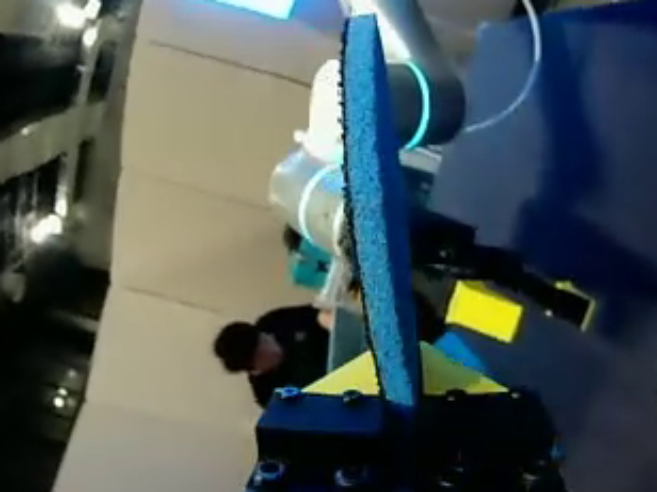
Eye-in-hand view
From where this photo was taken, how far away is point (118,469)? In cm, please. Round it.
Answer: Approx. 190 cm
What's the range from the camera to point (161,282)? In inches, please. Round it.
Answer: Approx. 108 in
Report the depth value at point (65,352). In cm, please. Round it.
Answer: Approx. 546 cm
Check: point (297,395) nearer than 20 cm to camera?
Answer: Yes
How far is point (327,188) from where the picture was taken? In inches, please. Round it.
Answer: Approx. 17 in
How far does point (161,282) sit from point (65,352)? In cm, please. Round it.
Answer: Approx. 404 cm
